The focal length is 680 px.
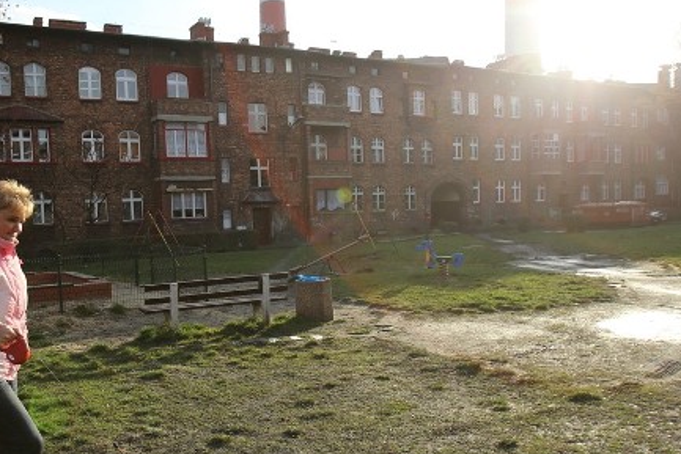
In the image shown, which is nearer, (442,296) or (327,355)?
(327,355)

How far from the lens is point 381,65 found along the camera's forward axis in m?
47.4

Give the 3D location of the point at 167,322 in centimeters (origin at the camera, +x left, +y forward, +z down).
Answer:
(317, 1199, 175)

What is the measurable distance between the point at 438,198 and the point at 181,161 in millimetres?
21727

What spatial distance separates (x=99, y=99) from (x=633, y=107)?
50.6 meters

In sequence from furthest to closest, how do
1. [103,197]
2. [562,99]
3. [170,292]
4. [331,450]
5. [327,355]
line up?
1. [562,99]
2. [103,197]
3. [170,292]
4. [327,355]
5. [331,450]

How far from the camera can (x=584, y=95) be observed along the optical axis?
61.8m

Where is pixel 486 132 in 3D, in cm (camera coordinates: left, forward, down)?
(-1079, 5367, -704)

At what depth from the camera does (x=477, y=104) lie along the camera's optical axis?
53.2m

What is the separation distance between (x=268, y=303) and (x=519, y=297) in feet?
19.7

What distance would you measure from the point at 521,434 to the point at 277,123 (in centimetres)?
3643

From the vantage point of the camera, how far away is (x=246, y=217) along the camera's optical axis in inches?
1542

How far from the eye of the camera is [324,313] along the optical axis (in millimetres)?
12741

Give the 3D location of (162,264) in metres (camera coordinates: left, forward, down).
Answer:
(5.93, 21.92, 1.25)

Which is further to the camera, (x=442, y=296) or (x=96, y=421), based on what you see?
(x=442, y=296)

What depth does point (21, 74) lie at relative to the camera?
106ft

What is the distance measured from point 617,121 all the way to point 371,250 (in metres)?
42.3

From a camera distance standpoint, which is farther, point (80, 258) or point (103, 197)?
point (103, 197)

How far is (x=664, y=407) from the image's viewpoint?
707 cm

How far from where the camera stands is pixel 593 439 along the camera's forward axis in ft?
20.3

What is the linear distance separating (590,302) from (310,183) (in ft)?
95.2

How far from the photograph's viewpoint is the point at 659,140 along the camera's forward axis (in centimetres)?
6855

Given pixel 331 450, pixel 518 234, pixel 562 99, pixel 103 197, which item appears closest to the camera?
pixel 331 450
